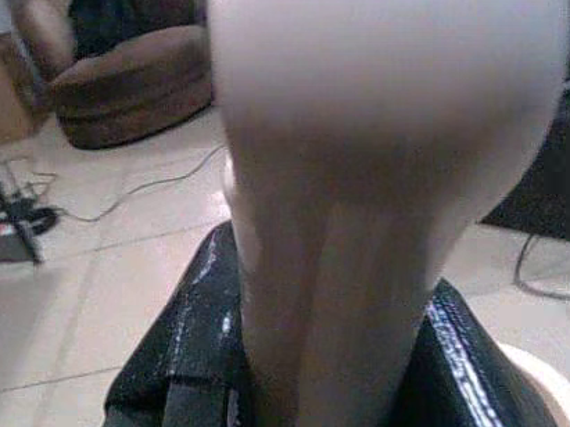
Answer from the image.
pixel (x=321, y=398) ↔ pixel (x=523, y=272) distance (metres): 1.11
pixel (x=523, y=272) distance to camera (metres): 1.08
camera depth of pixel (x=384, y=322) (metres): 0.06
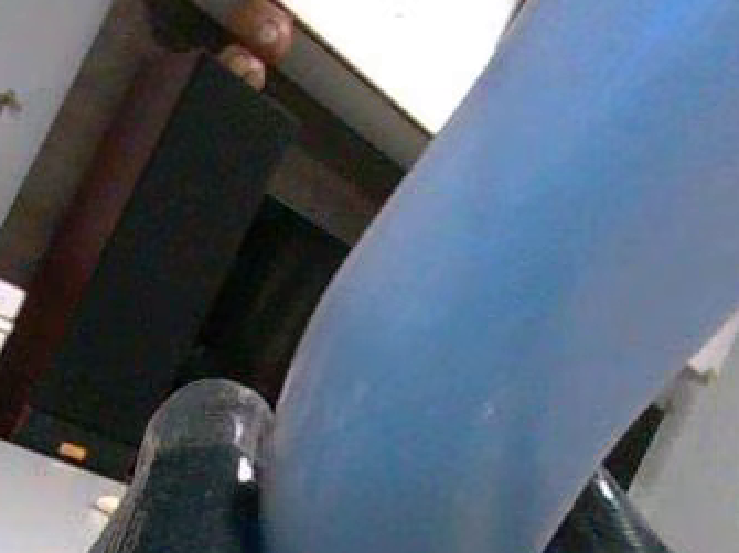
pixel (x=210, y=512) ↔ pixel (x=356, y=525) distance (metres): 0.01
pixel (x=356, y=525) distance to camera (metres): 0.06
camera depth of pixel (x=210, y=512) (metres): 0.06
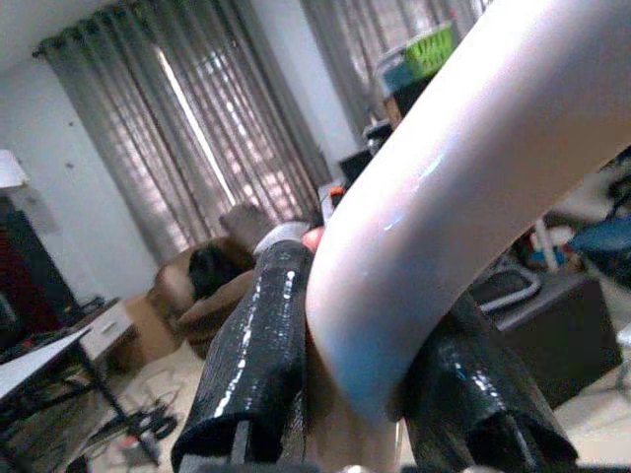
pixel (x=253, y=304) ↔ pixel (x=312, y=295) distance (metres): 0.01
pixel (x=377, y=225) distance to camera (metres): 0.06
camera depth of pixel (x=300, y=326) (metres): 0.06
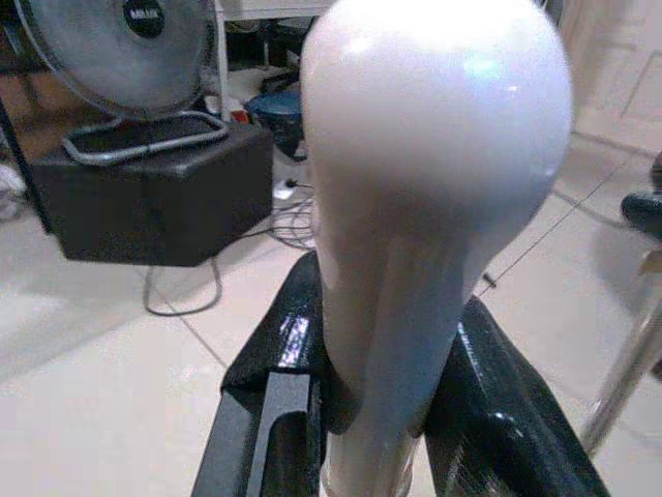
pixel (x=204, y=151) ↔ pixel (x=35, y=323) distance (metres): 0.51
pixel (x=204, y=151) distance to camera (metres): 0.97
camera depth of pixel (x=354, y=455) (metres): 0.08
